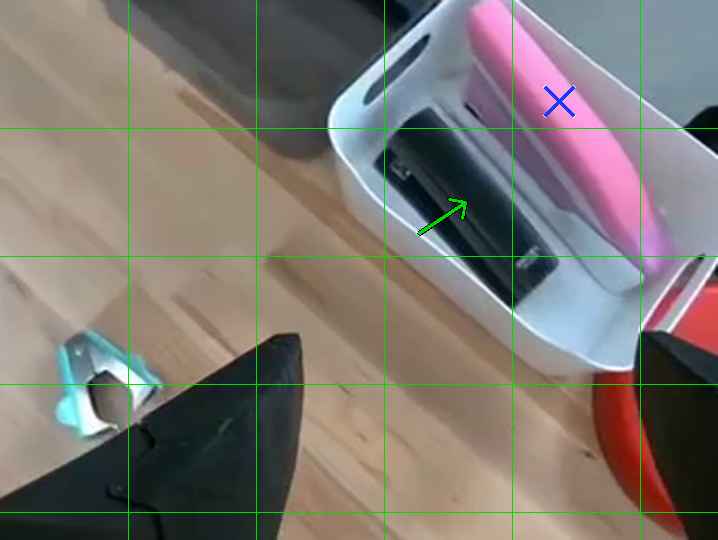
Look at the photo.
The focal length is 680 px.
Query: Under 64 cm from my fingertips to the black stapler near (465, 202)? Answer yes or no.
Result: yes
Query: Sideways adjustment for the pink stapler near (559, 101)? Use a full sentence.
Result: Measured sideways from the fingers, the position of the pink stapler near (559, 101) is 6.5 cm right.
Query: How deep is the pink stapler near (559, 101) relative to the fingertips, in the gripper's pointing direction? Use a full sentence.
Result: Moving straight along its axis, the tool tip reaches the level of the pink stapler near (559, 101) after 26.7 cm.
